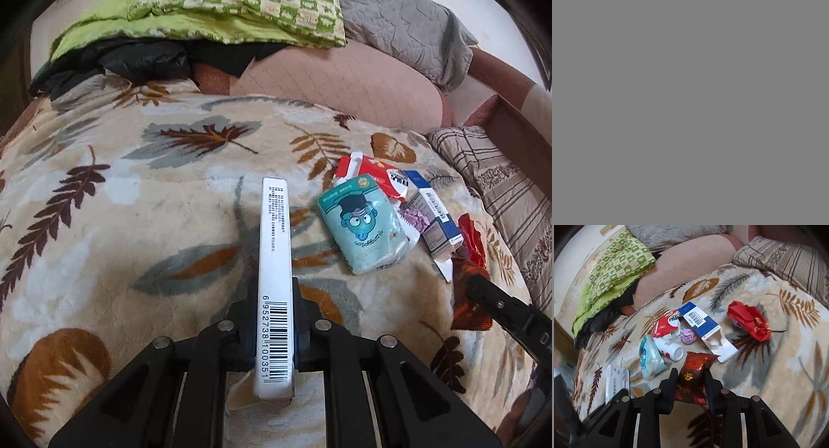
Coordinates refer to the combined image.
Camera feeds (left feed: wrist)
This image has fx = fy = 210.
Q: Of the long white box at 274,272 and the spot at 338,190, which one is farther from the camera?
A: The spot at 338,190.
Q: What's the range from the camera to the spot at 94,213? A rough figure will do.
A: Approx. 13 centimetres.
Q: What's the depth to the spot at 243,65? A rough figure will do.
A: Approx. 33 centimetres.
